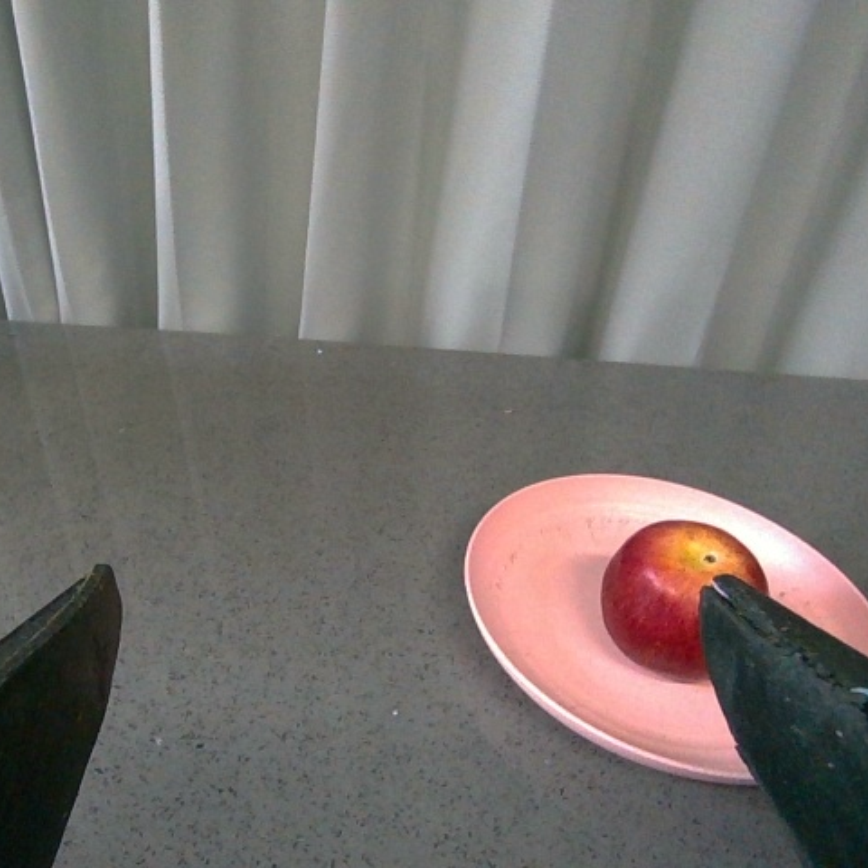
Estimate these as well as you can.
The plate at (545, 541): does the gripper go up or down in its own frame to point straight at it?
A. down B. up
A
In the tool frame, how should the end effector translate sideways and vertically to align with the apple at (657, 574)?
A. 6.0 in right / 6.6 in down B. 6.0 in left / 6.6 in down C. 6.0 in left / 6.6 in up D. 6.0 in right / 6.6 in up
A
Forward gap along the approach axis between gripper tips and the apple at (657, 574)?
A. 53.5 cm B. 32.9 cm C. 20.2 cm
C
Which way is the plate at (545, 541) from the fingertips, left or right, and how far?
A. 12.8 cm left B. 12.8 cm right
B
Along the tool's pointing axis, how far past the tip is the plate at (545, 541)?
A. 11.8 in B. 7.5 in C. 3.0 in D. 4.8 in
A
